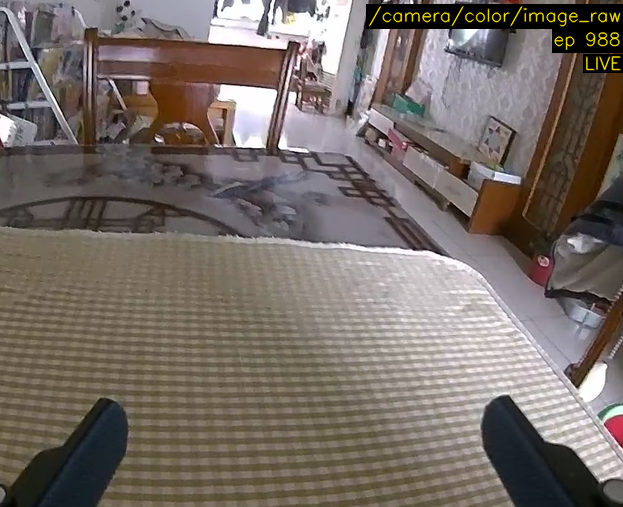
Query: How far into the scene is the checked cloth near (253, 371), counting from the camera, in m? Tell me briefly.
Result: Roughly 0.31 m.
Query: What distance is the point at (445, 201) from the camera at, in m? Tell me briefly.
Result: 2.94 m.
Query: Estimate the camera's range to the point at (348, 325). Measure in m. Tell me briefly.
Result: Roughly 0.39 m.
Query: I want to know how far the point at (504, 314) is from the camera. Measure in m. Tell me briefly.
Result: Around 0.45 m.
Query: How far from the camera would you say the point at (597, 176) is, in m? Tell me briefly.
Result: It's 2.11 m away.
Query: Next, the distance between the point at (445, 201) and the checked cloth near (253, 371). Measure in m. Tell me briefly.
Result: I'd say 2.84 m.
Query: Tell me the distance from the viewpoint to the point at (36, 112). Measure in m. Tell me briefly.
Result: It's about 0.96 m away.
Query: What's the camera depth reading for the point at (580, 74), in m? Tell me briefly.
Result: It's roughly 2.08 m from the lens.
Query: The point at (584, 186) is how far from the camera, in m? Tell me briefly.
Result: 2.17 m, roughly.
